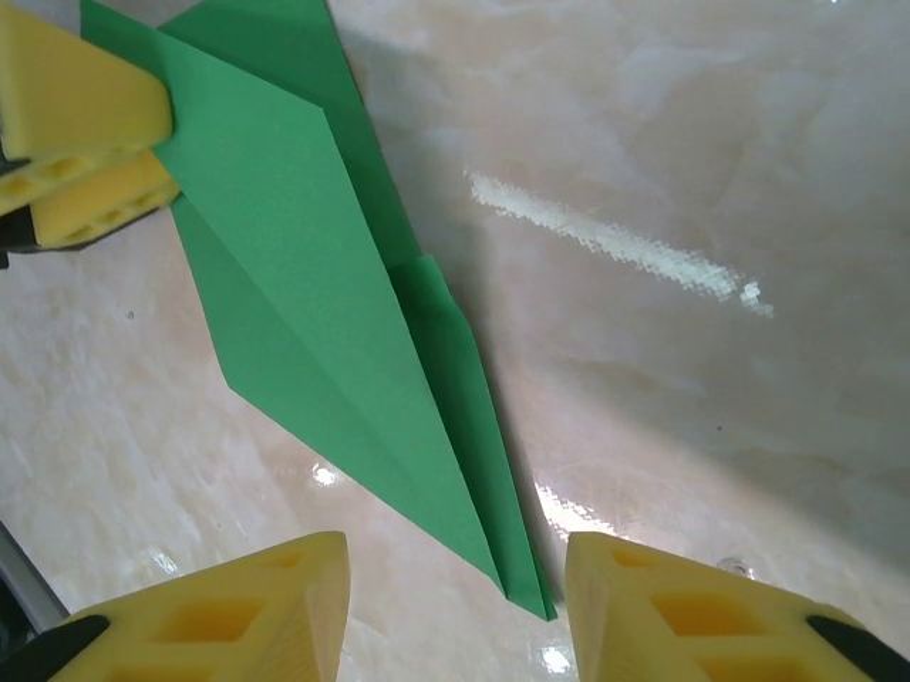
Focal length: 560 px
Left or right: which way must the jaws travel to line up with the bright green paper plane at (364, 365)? left
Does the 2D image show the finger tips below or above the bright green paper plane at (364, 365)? below
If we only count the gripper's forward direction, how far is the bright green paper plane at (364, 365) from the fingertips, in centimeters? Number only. 5.4
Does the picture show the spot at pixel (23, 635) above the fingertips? no
